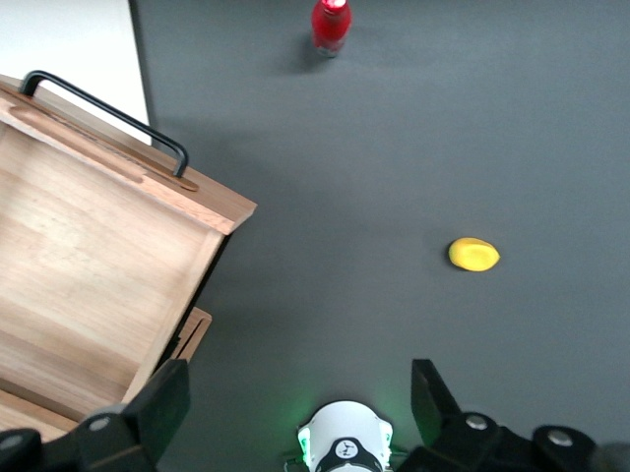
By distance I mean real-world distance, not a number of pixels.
Pixel <466, 63> to pixel <281, 181>, how far? Roughly is fine. 356 mm
Locate any drawer with one point. <89, 265>
Less than 280 mm between the lens and pixel <61, 294>? Reply YES or NO. NO
